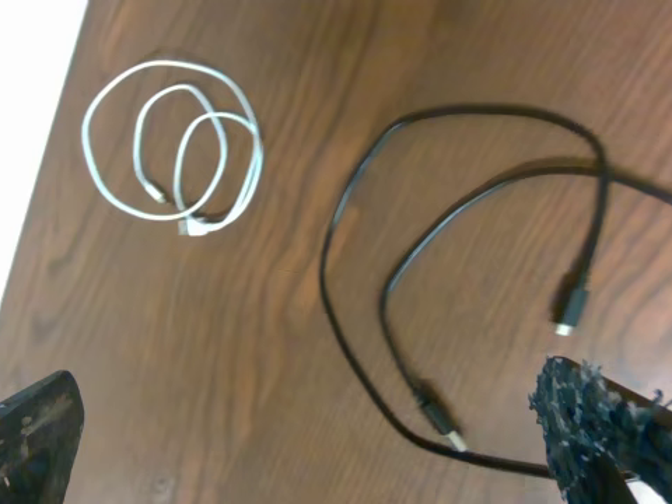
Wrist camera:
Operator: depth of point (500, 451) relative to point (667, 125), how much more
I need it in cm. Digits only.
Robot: 3.7
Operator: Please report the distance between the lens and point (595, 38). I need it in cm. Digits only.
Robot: 24.8
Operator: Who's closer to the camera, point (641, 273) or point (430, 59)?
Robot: point (641, 273)
